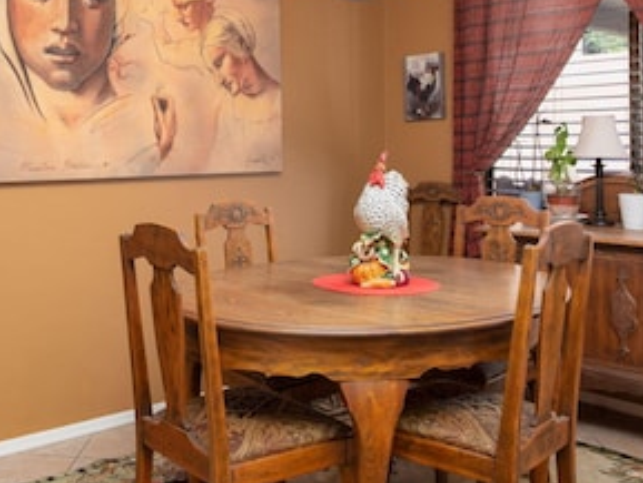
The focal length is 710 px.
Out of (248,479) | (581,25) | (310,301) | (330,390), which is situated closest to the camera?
(248,479)

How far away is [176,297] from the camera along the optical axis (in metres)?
1.82

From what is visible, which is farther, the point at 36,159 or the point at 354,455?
the point at 36,159

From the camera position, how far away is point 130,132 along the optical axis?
3260 millimetres

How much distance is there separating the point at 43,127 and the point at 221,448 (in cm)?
181

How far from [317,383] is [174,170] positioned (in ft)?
4.60

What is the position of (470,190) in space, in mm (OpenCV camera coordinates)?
(821, -306, 4239)

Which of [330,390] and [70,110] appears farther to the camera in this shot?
[70,110]

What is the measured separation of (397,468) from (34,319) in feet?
5.39

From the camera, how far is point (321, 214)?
169 inches

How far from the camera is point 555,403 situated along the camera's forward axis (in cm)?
222

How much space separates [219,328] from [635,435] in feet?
7.93

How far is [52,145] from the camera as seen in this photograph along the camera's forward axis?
9.75 ft

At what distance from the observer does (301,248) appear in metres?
4.19

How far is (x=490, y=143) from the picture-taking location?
4.13 metres

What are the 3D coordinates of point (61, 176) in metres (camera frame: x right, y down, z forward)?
(-1.16, -0.28, 3.03)

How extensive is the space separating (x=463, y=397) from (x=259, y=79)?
218 cm

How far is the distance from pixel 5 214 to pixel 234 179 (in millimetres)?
1273

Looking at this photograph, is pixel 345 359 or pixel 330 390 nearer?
pixel 345 359

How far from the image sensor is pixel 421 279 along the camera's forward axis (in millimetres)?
2549

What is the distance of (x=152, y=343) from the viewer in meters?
3.50

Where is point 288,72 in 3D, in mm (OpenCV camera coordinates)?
(-197, -967, 4016)

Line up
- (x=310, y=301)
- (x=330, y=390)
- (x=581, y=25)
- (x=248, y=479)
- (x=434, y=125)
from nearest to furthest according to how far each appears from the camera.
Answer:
(x=248, y=479)
(x=310, y=301)
(x=330, y=390)
(x=581, y=25)
(x=434, y=125)
